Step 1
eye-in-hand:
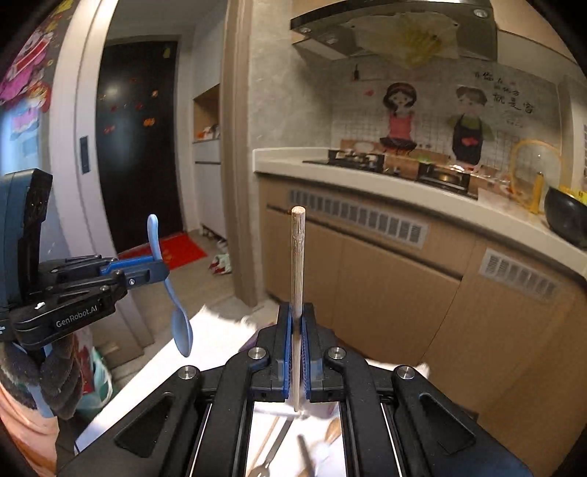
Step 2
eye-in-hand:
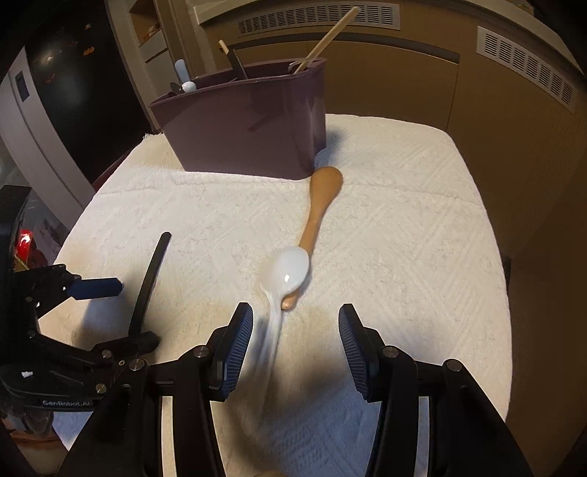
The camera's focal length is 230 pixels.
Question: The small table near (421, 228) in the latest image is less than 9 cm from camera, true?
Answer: no

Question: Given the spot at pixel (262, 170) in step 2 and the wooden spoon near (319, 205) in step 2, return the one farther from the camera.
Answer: spot at pixel (262, 170) in step 2

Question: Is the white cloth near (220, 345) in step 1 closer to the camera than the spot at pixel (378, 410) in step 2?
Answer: no

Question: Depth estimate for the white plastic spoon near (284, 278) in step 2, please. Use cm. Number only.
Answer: 15.1

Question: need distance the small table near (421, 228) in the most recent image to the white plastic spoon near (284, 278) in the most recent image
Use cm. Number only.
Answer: 11.8

